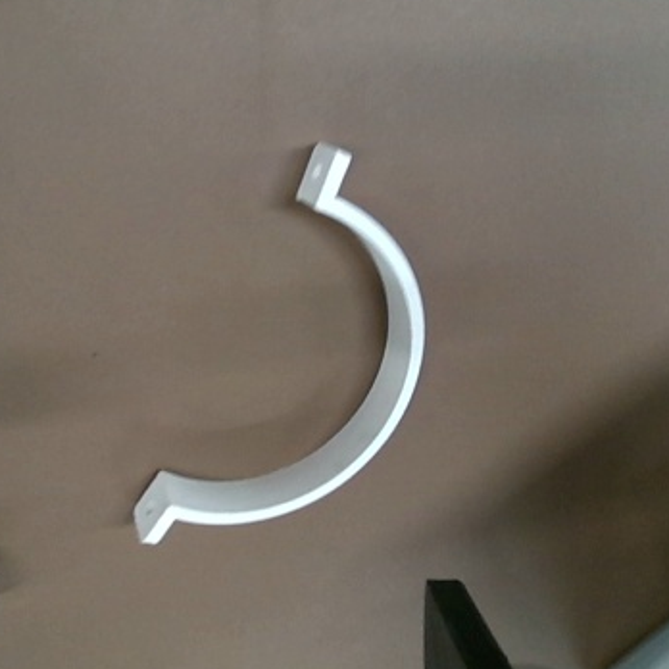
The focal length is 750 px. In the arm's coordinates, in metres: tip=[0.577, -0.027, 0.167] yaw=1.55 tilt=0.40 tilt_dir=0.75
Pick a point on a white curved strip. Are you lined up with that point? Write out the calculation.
White curved strip: pixel (371, 420)
Going straight down, the gripper lands at: (116, 324)
Offset right in the image ~ 0.116 m
Offset up in the image ~ -0.061 m
Image right, in the arm's axes = (cos(yaw), sin(yaw)) = (cos(1.55), sin(1.55)) = (0.021, 1.000)
Image up, in the arm's axes = (-sin(yaw), cos(yaw)) = (-1.000, 0.021)
Move = offset right * image right + offset up * image up = 0.116 * (0.021, 1.000) + (-0.061) * (-1.000, 0.021) = (0.063, 0.115) m
New position = tip + move = (0.577, -0.027) + (0.063, 0.115) = (0.640, 0.088) m
Distance to move = sqrt(0.063**2 + 0.115**2) = 0.131 m
Lined up (within 0.02 m)? 0.131 >= 0.02, so no
